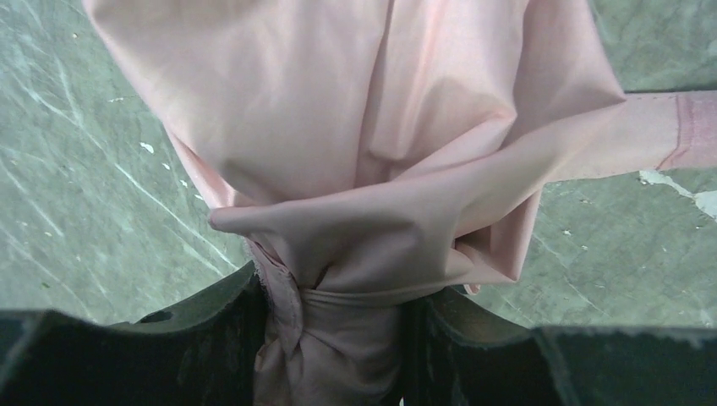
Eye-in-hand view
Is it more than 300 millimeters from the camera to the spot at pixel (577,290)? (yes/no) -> No.
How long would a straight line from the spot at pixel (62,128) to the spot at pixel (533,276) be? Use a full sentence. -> The vector from the spot at pixel (62,128) to the spot at pixel (533,276) has a length of 218 millimeters.
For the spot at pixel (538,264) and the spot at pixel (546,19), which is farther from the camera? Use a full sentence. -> In terms of distance to the camera, between the spot at pixel (538,264) and the spot at pixel (546,19) the larger belongs to the spot at pixel (538,264).
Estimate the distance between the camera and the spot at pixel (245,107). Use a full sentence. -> The distance from the camera to the spot at pixel (245,107) is 106 millimeters.
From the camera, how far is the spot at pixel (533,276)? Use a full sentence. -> The estimated depth of the spot at pixel (533,276) from the camera is 145 millimeters.
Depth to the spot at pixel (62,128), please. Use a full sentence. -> As far as I can tell, the spot at pixel (62,128) is 168 millimeters from the camera.
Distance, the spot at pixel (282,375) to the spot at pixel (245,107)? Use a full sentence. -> The direct distance between the spot at pixel (282,375) and the spot at pixel (245,107) works out to 74 millimeters.
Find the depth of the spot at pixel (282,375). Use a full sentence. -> The spot at pixel (282,375) lies at roughly 92 millimeters from the camera.
